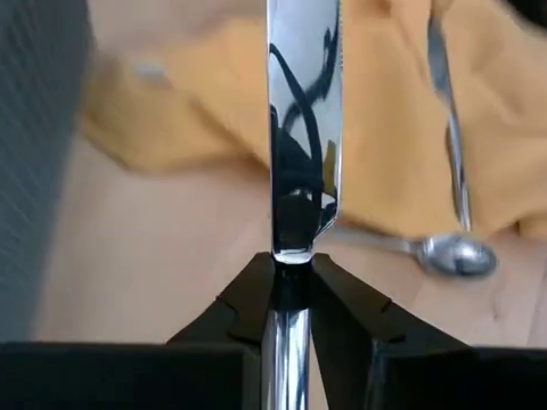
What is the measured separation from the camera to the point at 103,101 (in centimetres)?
26.4

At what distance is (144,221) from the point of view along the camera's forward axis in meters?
0.251

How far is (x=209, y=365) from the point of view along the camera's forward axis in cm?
3.4

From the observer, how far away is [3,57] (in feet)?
0.489

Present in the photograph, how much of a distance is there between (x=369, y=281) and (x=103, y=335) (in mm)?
190

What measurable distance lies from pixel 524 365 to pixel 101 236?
0.809 ft

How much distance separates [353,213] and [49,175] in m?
0.210

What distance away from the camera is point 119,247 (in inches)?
9.43

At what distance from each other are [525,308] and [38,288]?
0.364 meters

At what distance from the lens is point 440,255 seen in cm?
29.3

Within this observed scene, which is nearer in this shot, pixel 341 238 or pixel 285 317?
pixel 285 317

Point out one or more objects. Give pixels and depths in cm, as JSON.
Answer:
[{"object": "silver knife", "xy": [304, 114], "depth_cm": 9.3}, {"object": "handle", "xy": [288, 349], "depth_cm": 10.0}]

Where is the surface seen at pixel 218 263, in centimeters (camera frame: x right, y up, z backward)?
(-3.9, -4.1, -25.5)

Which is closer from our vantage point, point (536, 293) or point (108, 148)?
point (108, 148)

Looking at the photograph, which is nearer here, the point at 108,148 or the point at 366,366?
the point at 366,366

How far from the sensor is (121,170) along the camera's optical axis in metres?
0.261

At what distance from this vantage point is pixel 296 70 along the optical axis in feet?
0.299

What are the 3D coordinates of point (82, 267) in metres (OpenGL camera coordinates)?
(-0.123, -0.040, -0.228)
